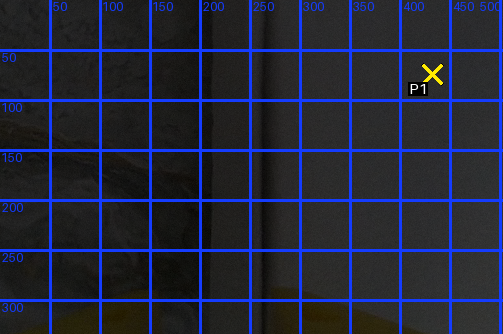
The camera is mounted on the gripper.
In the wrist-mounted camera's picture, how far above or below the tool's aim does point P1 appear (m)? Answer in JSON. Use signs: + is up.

{"up_m": 0.027}

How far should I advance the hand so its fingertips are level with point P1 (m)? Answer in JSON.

{"result_m": 0.057}

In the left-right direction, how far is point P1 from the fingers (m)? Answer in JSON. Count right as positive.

{"right_m": 0.058}

